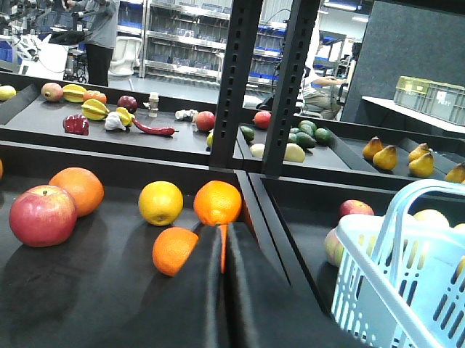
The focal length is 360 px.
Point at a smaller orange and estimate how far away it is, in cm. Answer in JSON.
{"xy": [174, 250], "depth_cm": 52.3}
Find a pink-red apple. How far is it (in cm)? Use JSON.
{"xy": [42, 215], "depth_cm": 53.1}
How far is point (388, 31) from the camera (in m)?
3.016
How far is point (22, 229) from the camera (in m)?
0.527
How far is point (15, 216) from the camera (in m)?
0.531
